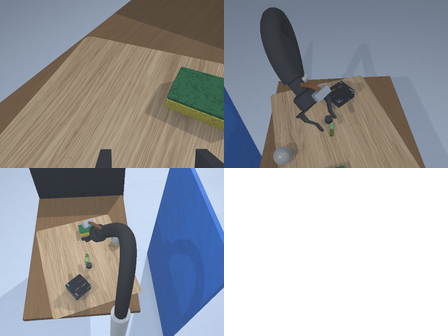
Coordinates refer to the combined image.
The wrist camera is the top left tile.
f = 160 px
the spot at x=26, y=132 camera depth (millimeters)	264
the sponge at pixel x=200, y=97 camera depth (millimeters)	204
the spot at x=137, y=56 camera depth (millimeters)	314
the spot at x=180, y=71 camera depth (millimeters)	234
